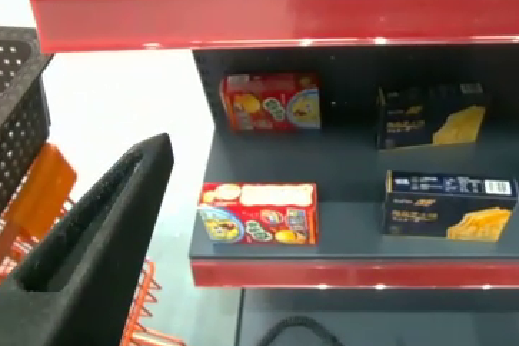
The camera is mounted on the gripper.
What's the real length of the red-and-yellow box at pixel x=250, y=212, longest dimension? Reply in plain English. Approximately 15.1 cm.
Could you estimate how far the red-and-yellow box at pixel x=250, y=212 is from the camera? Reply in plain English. I'd estimate 60.1 cm.
